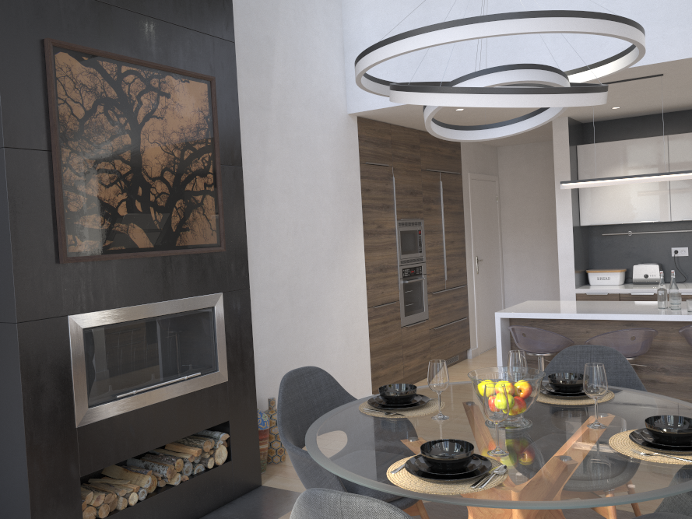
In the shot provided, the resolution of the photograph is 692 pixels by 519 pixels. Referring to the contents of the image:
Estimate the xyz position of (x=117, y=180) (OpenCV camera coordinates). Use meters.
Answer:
(-1.10, -0.38, 3.33)

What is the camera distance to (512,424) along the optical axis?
2460 millimetres

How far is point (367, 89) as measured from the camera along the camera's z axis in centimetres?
264

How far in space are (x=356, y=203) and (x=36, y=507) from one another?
3.57m

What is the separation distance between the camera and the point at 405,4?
17.8 feet

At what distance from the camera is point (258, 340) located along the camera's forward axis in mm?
4716

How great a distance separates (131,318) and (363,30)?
333 cm

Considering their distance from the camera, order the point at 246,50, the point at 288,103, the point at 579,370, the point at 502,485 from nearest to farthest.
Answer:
1. the point at 502,485
2. the point at 579,370
3. the point at 246,50
4. the point at 288,103

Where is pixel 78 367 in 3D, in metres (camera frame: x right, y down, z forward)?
(-1.21, 0.49, 3.14)

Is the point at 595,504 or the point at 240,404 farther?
the point at 240,404

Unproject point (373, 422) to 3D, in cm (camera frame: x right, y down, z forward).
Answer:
(10, 62, 264)

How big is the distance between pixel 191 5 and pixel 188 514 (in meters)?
2.77

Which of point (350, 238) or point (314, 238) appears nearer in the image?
point (314, 238)

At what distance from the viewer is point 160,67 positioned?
141 inches

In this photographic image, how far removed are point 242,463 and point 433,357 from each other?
3328 millimetres

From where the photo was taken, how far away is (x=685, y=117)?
21.5 ft

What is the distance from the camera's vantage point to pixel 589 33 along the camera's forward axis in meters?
2.02

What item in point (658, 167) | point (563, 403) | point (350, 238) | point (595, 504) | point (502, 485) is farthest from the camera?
point (658, 167)

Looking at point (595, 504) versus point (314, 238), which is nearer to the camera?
point (595, 504)

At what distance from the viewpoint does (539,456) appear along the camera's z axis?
84.7 inches

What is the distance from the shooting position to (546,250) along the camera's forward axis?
8.54 m

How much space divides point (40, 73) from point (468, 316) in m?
5.75

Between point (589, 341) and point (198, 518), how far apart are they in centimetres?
274
